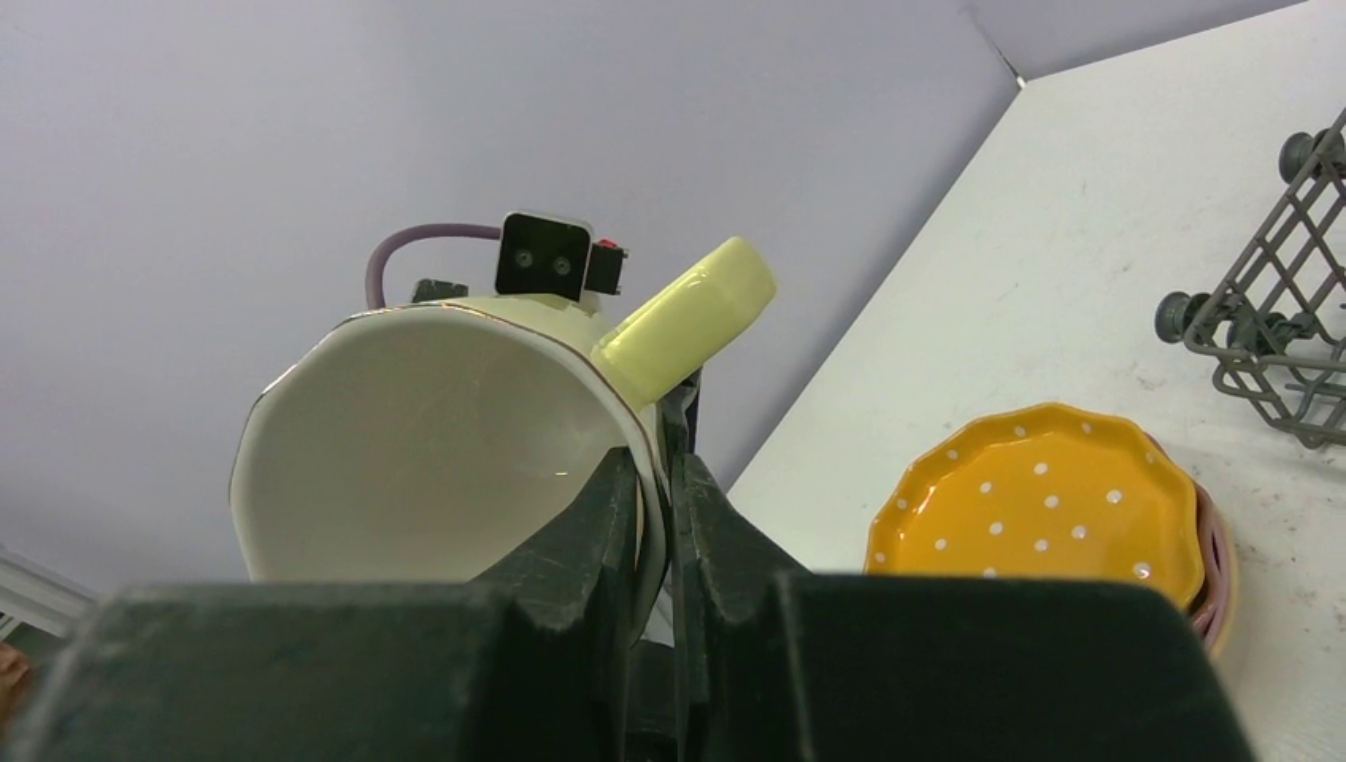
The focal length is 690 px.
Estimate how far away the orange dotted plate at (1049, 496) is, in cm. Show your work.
Physical size ≈ 17.6 cm
Opposite edges: (901, 481), (1194, 514)
Apparent size = √((1194 − 901)² + (514 − 481)²) = 295 px
Distance = focal length × physical size / apparent size = 690 × 17.6 / 295 = 41.2 cm
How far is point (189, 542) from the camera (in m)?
0.636
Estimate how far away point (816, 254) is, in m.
0.795
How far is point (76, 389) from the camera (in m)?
0.592
